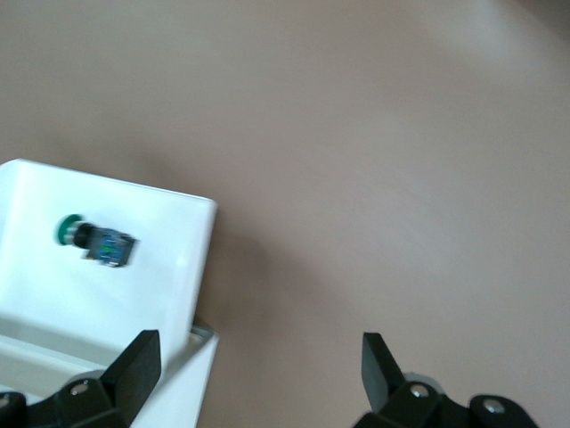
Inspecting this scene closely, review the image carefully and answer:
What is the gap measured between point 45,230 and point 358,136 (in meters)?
0.405

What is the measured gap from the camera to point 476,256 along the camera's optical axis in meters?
0.419

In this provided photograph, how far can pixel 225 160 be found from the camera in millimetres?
460

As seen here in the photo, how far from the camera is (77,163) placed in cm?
48.8

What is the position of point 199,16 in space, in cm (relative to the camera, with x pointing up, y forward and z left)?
(27.2, 46.7, 11.9)

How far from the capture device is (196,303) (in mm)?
464

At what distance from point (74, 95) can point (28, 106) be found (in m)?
0.074

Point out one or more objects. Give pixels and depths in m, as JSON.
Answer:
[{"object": "button", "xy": [93, 243], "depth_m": 0.375}]

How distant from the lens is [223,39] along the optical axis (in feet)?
1.517

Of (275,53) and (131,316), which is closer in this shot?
(131,316)

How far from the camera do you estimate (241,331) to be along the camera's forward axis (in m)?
0.456

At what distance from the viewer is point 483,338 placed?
16.44 inches

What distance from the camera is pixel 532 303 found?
410 mm

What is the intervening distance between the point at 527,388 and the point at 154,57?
25.22 inches

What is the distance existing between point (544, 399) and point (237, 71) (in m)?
0.559

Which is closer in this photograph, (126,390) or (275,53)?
(126,390)

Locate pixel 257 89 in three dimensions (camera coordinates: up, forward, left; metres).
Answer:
(0.167, 0.456, 0.039)

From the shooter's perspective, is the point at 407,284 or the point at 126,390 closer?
the point at 126,390
